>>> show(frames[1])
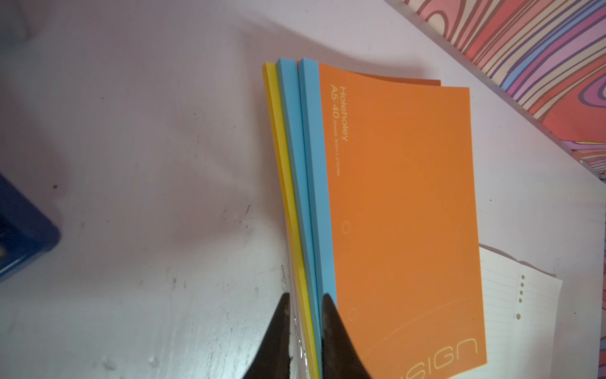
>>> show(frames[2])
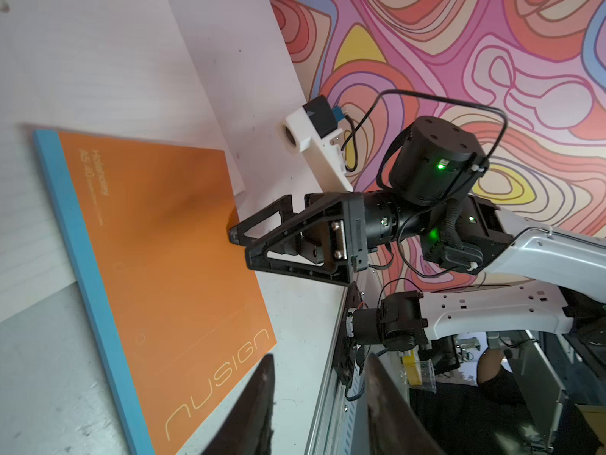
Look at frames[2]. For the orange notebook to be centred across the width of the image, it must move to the right.
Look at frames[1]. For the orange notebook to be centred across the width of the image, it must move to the left.
